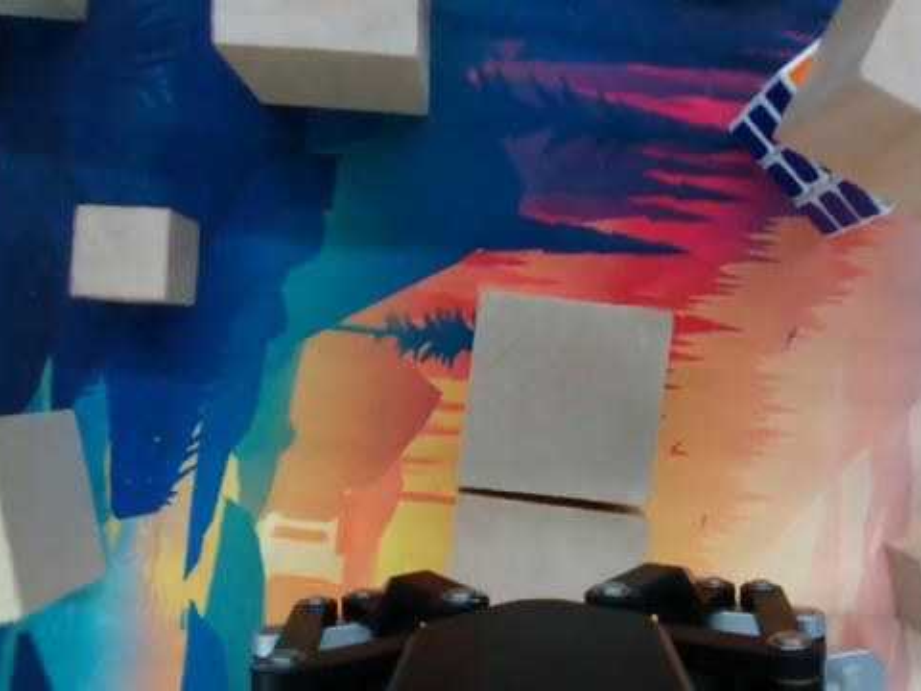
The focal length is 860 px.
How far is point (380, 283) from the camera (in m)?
0.31
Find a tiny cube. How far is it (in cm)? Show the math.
Location: (137, 240)
Opposite edges: (132, 302), (137, 208)
Size in pixels = √((137 - 132)² + (302 - 208)²) = 94 px
Real size ≈ 3.0 cm
Depth = focal length × real size / size in pixels = 860 × 3.0 / 94 = 27.4 cm
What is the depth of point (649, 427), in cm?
26.0
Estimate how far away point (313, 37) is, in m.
0.25
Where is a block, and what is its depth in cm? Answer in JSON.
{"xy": [12, 549], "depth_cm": 25.1}
